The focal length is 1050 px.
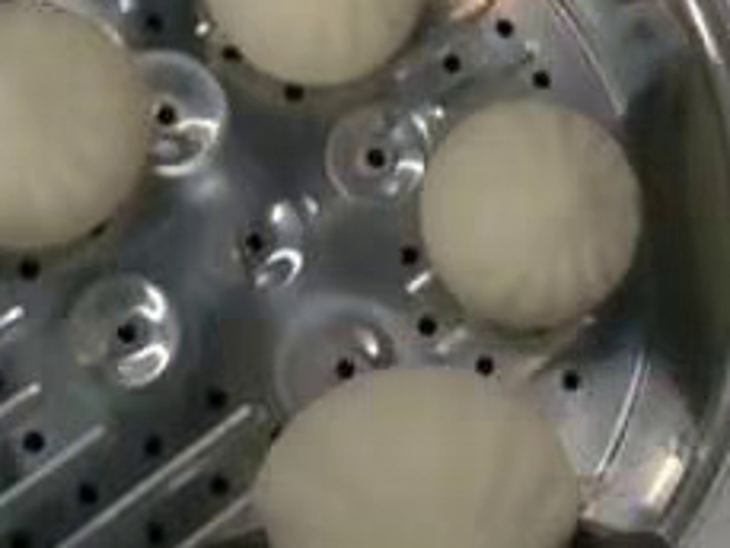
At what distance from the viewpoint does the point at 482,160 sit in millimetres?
334

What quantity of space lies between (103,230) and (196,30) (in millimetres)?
76

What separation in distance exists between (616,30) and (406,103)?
0.07 meters

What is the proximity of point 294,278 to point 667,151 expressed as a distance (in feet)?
0.42

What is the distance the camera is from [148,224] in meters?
0.35

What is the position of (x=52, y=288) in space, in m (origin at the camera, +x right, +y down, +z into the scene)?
(-0.100, 0.005, 0.339)

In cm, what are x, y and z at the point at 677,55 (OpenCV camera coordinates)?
(9.7, -6.7, 32.5)

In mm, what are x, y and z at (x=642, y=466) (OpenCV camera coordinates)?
(85, 59, 318)

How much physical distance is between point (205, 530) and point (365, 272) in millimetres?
100

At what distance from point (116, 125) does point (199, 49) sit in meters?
0.06

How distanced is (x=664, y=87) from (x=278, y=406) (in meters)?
0.16

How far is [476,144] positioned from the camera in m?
0.34

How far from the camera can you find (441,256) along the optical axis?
340 mm

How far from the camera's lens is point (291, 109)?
0.36m

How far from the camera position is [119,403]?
0.34m

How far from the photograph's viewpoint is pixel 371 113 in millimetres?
367

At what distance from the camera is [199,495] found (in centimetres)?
33.8

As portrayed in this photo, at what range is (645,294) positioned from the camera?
0.35 metres
